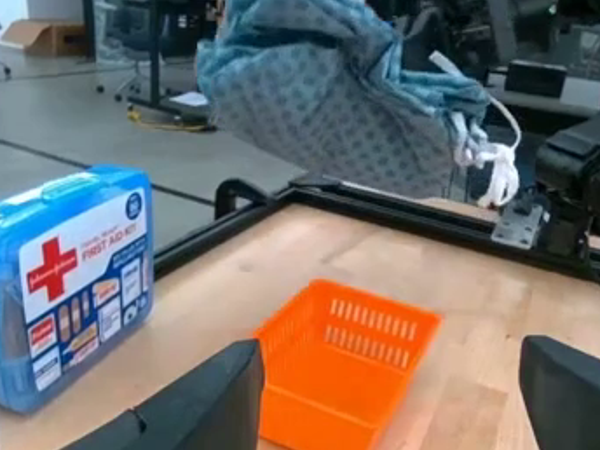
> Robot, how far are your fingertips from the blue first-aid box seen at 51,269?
31.8 centimeters
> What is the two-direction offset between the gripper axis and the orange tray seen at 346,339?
left: 0.7 centimeters and down: 17.8 centimeters
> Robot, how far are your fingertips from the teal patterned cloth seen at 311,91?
39.9 centimeters
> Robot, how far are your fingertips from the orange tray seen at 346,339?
38.2 centimeters
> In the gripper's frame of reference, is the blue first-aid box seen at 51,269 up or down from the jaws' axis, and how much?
down: 7.5 centimeters
